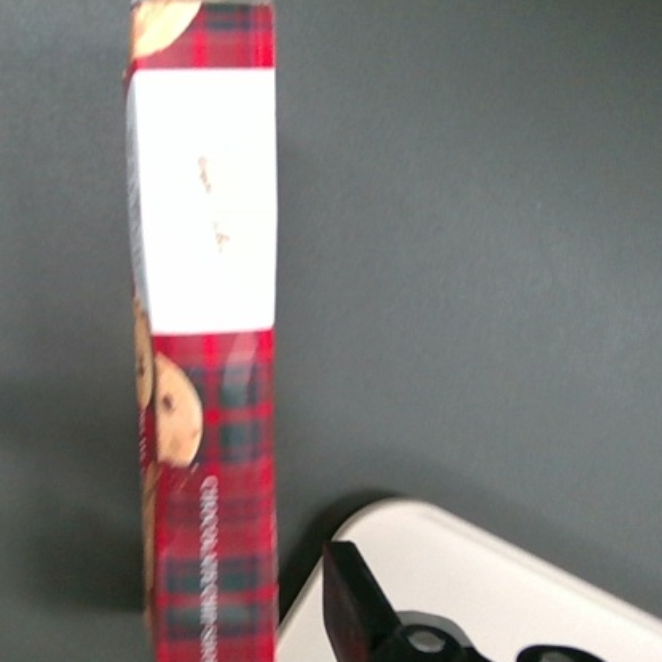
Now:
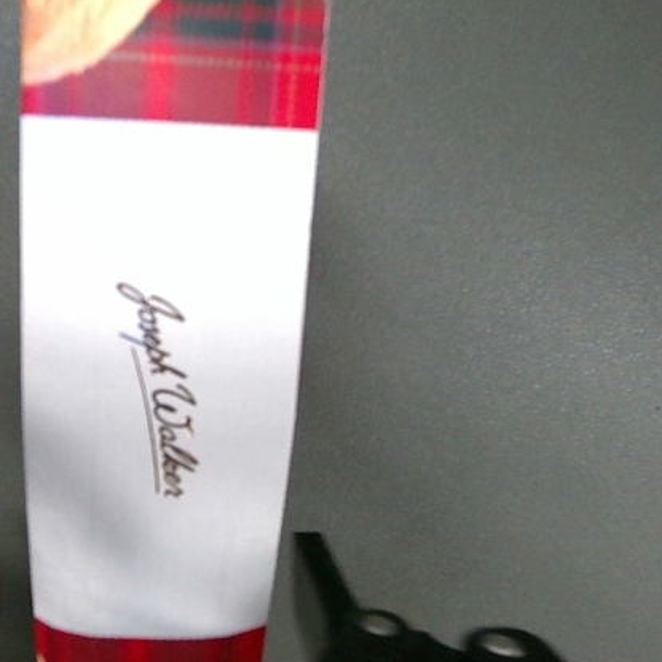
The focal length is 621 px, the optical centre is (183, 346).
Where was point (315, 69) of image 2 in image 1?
[270, 40]
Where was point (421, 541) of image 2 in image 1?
[362, 362]
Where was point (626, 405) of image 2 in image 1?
[482, 258]
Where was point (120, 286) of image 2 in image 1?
[186, 149]
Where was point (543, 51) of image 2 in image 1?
[402, 34]
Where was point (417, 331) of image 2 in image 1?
[344, 217]
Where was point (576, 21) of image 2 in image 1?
[419, 15]
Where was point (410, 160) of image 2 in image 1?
[328, 106]
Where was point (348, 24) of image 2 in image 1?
[282, 24]
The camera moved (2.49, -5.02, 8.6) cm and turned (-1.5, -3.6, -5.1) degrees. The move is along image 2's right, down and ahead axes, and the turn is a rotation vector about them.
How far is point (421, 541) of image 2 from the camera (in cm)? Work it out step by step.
Same point in image 1: (362, 362)
Lens distortion: small
With the camera's turn undone = (362, 362) rotated by (1.5, 3.6, 5.1) degrees = (403, 364)
Parallax in y = 364 − 541 = -177 px
Pixels from centre = 364 − 346 = 18 px
Depth = (focal length × move down − pixels from centre × move ahead) ÷ parallax = (621 × (-5.02) − 18 × 8.6) ÷ (-177) = (-3117.42 − 154.8) ÷ (-177) = -3272.22 ÷ (-177) = 18.5 cm
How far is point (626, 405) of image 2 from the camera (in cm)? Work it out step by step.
Same point in image 1: (482, 258)
Lens distortion: small
With the camera's turn undone = (482, 258) rotated by (1.5, 3.6, 5.1) degrees = (541, 268)
Parallax in y = 268 − 405 = -137 px
Pixels from centre = 268 − 346 = -78 px
Depth = (focal length × move down − pixels from centre × move ahead) ÷ parallax = (621 × (-5.02) − (-78) × 8.6) ÷ (-137) = (-3117.42 − (-670.8)) ÷ (-137) = -2446.62 ÷ (-137) = 17.9 cm
